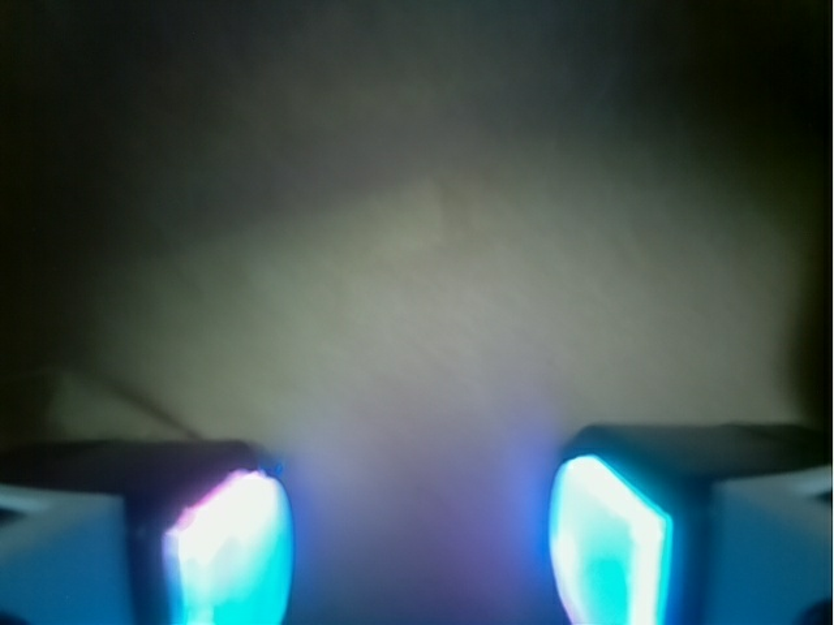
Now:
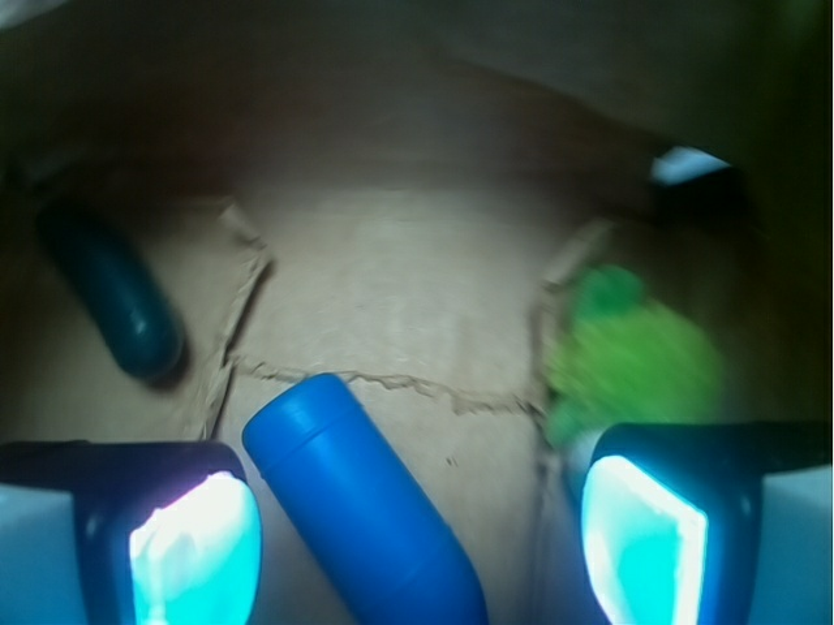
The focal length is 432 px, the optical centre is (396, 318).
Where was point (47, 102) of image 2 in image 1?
out of view
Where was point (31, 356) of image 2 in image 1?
out of view
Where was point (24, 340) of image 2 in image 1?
out of view
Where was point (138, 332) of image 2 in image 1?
out of view
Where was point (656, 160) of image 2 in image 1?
out of view
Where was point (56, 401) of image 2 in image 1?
out of view
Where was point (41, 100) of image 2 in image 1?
out of view
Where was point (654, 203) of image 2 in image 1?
out of view
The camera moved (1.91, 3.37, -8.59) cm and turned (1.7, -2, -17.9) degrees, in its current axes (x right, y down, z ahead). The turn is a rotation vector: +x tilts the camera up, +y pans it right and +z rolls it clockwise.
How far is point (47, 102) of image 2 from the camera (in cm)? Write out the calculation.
Match in image 1: out of view, so can't triangulate
Depth ≈ 12.1 cm
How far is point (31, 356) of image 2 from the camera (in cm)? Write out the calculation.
Match in image 1: out of view, so can't triangulate
Depth ≈ 14.3 cm
